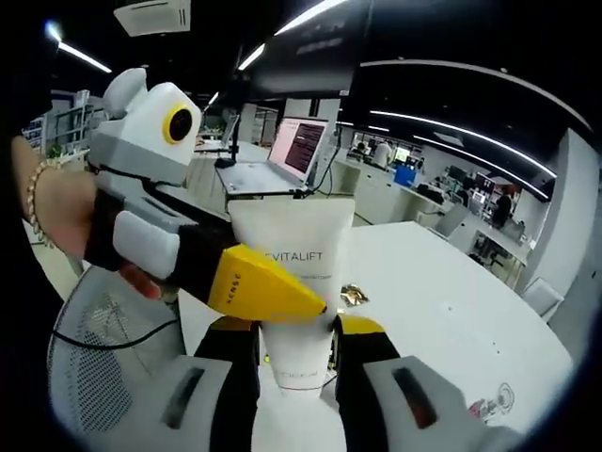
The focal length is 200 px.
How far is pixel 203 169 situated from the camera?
5.156 ft

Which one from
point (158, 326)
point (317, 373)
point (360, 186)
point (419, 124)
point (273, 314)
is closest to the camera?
point (273, 314)

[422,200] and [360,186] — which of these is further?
[360,186]

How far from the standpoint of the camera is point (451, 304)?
420 mm

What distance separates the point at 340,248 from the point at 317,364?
8.2 cm

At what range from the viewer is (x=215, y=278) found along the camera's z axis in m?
0.07

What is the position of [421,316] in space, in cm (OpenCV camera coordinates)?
(29.9, 22.0, 37.8)

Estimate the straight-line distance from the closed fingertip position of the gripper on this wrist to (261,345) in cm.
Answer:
21.4

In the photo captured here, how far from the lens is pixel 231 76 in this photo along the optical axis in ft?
3.59

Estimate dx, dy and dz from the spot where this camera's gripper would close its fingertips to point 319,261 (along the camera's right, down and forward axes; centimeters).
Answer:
(-0.1, -3.9, -3.4)

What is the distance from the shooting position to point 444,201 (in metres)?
2.14

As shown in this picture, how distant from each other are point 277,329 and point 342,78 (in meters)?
0.54

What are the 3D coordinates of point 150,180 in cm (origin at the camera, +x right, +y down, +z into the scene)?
(-9.7, -3.0, 10.1)

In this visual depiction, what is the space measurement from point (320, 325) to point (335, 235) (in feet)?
0.17

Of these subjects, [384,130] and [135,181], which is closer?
[135,181]

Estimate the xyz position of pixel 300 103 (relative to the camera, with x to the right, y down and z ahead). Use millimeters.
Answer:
(51, -2881, 4021)

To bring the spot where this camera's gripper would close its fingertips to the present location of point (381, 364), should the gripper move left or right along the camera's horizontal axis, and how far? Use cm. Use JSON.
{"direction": "right", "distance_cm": 2.0}

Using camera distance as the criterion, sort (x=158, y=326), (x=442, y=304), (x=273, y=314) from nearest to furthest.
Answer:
(x=273, y=314) < (x=158, y=326) < (x=442, y=304)

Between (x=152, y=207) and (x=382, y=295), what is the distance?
494 millimetres

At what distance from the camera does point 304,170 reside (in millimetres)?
644

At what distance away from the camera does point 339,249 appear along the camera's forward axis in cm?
9.3

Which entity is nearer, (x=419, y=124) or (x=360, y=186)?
(x=360, y=186)

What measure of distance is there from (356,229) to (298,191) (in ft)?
1.00

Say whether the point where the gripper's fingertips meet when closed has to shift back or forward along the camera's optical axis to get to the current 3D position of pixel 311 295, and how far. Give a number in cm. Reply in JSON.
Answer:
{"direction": "back", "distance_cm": 4.6}

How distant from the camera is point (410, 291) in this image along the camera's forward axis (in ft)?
1.53

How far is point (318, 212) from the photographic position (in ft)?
0.29

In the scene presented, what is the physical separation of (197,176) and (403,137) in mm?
5747
